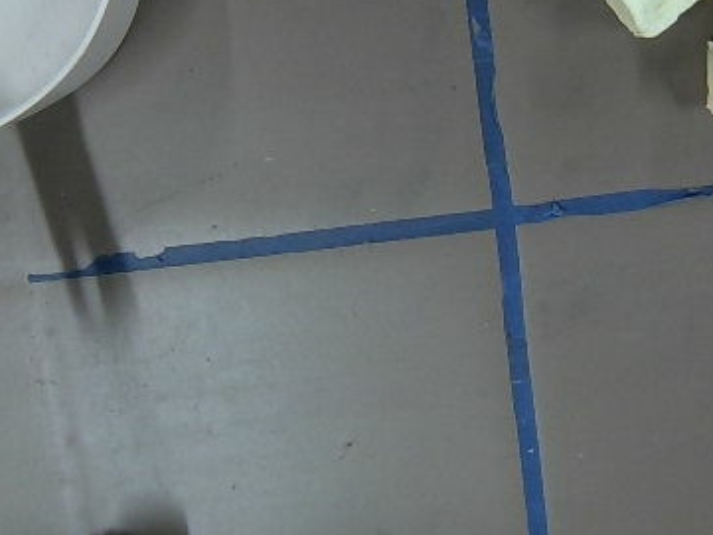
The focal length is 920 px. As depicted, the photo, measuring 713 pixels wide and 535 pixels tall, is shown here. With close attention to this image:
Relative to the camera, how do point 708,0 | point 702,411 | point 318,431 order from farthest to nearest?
point 318,431
point 702,411
point 708,0

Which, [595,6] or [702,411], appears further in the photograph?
[702,411]

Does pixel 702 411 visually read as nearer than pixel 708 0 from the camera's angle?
No

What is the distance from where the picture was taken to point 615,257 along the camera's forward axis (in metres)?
0.447

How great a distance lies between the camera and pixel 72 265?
48.9cm

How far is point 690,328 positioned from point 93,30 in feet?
1.028

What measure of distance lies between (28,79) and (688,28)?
0.324 meters

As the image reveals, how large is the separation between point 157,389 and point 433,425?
148 millimetres

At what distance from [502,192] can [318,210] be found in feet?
0.303

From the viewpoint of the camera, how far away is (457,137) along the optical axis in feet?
1.469

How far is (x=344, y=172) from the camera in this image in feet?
1.506

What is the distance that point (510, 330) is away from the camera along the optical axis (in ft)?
1.514

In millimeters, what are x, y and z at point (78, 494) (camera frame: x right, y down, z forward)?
(-151, 124, 513)

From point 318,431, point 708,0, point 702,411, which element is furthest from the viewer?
point 318,431

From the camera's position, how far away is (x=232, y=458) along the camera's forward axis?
1.628ft

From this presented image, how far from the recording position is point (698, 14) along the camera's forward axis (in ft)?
1.379

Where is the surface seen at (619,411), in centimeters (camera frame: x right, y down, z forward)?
(13.4, 7.3, 46.1)

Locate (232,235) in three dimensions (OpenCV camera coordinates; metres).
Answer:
(-0.063, -0.016, 0.474)

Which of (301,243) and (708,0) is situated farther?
(301,243)

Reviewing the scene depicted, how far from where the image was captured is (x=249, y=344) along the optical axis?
0.483 metres

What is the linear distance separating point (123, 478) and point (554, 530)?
0.762 ft

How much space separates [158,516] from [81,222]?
0.164 m

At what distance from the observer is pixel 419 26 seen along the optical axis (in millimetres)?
441
